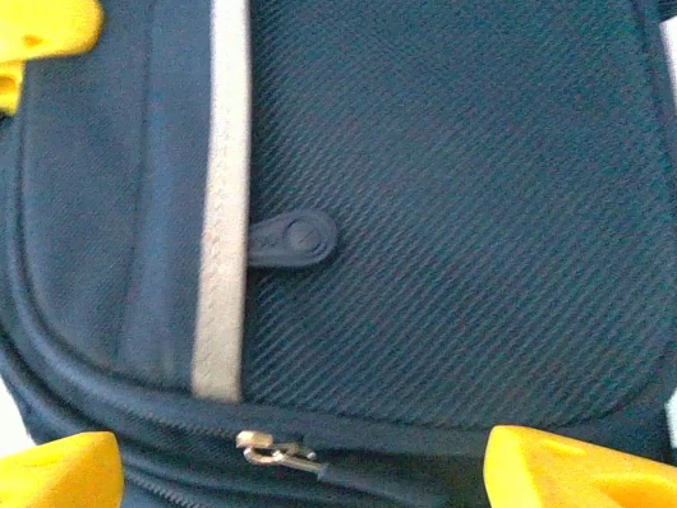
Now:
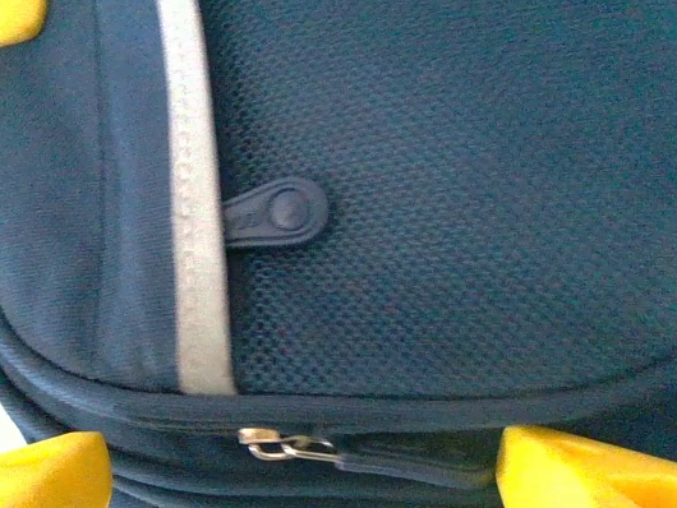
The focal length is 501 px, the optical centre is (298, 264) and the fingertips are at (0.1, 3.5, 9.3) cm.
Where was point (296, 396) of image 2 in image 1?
[293, 408]
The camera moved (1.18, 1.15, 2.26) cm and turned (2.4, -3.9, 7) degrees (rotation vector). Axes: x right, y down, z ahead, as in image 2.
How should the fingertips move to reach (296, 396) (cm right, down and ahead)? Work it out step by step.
In image 1: (293, 408)
Lens distortion: small
Corrected for the turn = (293, 408) rotated by (-2.4, 3.9, -7) degrees = (346, 429)
Shift in x = 346 - 296 = 50 px
Pixels from centre = 346 - 298 = 48 px
Depth = (focal length · move right - pixels from centre · move ahead) / shift = (501 · 1.18 - 48 · 2.26) / 50 = (591.18 - 108.48) / 50 = 482.7 / 50 = 9.7 cm
Right of the camera = (x - centre x) · depth / focal length = (296 - 298) · 9.7 / 501 = 0.0 cm
Down from the camera = (y - centre y) · depth / focal length = (396 - 264) · 9.7 / 501 = 2.6 cm
Offset = (right, down, depth) - fingertips = (0.0, 2.6, 9.7) - (0.1, 3.5, 9.3) = (-0.1, -0.9, 0.4) cm
Between the fingers? maybe
